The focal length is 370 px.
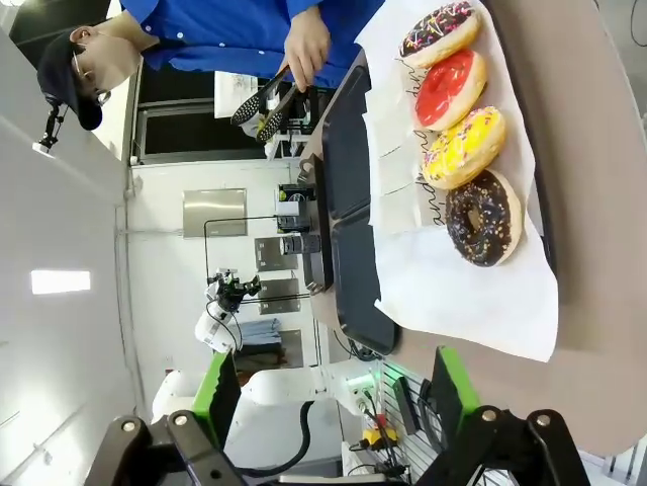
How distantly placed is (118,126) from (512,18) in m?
3.689

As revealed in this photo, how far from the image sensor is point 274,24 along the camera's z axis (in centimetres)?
60.8

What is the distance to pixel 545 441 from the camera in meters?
0.075

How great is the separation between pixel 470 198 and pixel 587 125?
4.90 inches

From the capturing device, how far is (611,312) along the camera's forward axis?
0.682 feet

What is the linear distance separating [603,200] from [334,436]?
354.4 cm

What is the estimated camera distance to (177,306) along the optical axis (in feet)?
11.003

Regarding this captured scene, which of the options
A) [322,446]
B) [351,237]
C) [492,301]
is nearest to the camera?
[492,301]

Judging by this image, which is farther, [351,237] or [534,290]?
[351,237]

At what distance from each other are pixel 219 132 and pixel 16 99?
7.659ft

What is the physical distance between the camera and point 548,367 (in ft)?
0.894

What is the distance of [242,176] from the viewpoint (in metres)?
3.429

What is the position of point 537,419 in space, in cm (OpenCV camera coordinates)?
(6.2, 4.7, 8.4)

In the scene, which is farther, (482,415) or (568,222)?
(568,222)

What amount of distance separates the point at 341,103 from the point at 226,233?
2.858 metres

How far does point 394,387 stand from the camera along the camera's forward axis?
2.888 feet

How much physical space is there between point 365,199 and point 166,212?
3.063 metres

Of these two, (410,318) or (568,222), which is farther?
(410,318)

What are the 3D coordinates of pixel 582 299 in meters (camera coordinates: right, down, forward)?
(0.207, 0.035, 0.235)

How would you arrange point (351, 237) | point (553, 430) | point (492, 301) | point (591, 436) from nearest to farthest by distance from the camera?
1. point (553, 430)
2. point (591, 436)
3. point (492, 301)
4. point (351, 237)

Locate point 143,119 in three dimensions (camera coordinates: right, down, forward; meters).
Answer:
(-1.875, -1.439, 3.475)

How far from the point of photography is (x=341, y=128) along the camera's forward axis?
0.726 m

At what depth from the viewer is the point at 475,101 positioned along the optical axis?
0.290 m
